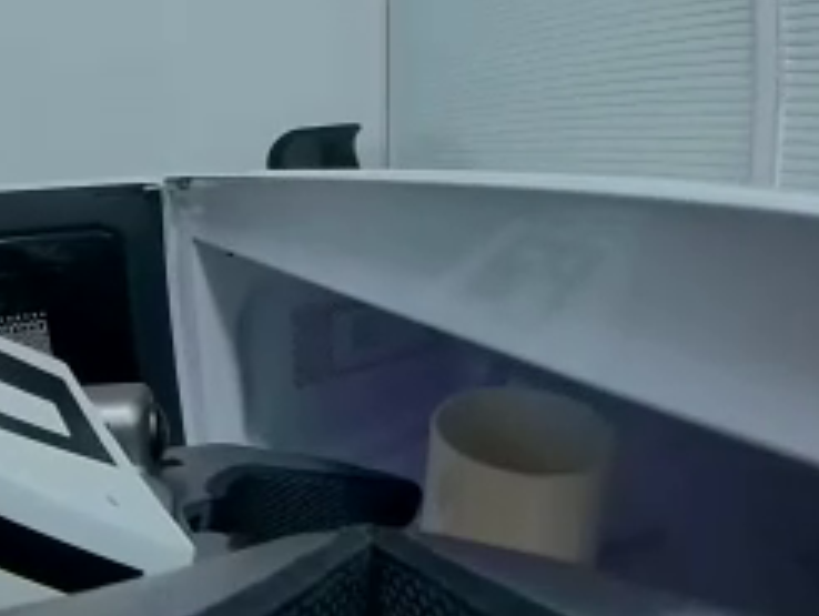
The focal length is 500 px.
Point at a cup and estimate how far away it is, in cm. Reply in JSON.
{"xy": [521, 477], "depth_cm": 18.5}
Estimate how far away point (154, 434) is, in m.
0.14
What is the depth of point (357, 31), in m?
1.59
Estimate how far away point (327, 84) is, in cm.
168.4
